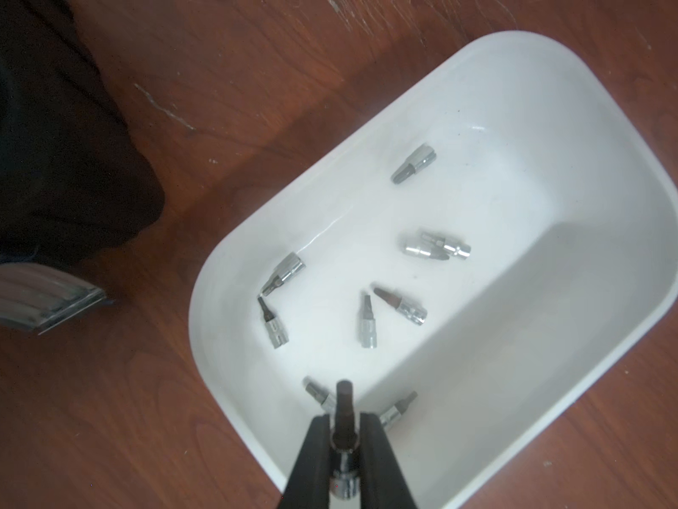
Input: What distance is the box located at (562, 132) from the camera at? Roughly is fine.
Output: 191 mm.
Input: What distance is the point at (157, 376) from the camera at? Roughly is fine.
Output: 201 mm.
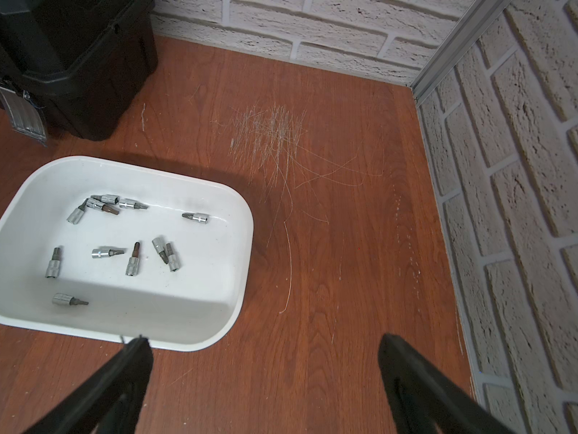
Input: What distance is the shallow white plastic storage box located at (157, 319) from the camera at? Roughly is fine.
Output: 265 mm.
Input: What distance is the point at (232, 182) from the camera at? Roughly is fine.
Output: 353 mm.
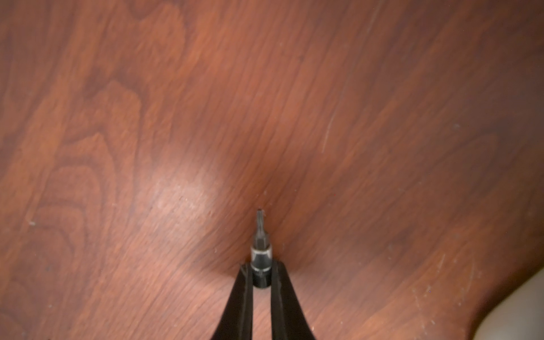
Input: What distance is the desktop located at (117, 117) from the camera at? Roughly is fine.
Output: 76 mm.
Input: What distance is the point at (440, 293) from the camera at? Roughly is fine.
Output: 104 mm.
